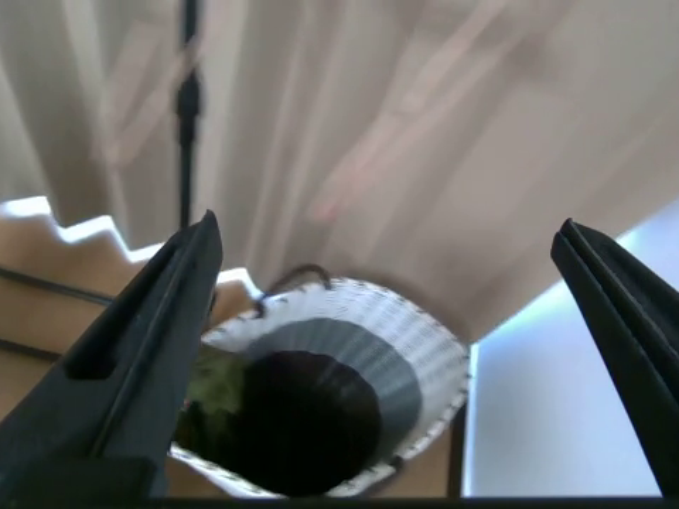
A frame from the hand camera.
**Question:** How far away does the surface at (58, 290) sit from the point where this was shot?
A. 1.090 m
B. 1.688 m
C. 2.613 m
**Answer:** A

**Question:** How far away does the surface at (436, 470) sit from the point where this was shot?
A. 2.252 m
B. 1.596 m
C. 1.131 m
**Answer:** C

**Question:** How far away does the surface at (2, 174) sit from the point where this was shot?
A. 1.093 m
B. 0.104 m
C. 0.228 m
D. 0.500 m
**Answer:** A

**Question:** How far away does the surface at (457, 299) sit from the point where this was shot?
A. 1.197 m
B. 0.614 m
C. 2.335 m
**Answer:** A

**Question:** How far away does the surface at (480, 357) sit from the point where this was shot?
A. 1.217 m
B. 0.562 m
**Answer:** A

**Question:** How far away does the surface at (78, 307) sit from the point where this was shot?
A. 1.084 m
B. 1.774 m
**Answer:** A

